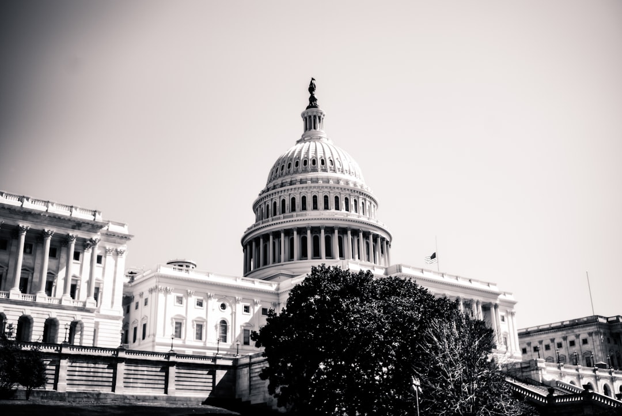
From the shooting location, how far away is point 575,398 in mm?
60812

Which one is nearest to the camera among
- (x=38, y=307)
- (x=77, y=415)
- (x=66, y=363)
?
(x=77, y=415)

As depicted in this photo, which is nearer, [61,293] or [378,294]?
[378,294]

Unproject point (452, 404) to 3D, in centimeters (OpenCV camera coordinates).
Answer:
(1058, 1463, 5178)

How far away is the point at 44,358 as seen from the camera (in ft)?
199

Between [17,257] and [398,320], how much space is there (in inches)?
1696

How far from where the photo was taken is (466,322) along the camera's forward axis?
6088 centimetres

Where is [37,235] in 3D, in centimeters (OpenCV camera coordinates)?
(-3058, 302, 7762)

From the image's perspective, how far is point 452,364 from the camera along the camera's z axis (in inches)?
2185

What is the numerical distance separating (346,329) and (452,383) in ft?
29.3

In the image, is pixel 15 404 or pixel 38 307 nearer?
pixel 15 404

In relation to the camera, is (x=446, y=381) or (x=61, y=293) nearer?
(x=446, y=381)

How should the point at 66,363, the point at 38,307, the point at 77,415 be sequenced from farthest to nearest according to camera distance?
1. the point at 38,307
2. the point at 66,363
3. the point at 77,415

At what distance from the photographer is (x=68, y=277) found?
7744 cm

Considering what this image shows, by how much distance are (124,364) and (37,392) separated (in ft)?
29.2

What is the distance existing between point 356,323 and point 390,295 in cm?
661

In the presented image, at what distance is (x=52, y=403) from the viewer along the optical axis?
57.2m

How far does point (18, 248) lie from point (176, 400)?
2495 cm

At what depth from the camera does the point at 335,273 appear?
61094 millimetres

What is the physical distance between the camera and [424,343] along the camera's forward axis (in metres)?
56.1

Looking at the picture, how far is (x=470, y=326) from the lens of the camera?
60500 mm

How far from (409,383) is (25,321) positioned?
41.8 meters

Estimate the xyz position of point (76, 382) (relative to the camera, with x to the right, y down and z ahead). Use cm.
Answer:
(-2105, 1560, 6234)
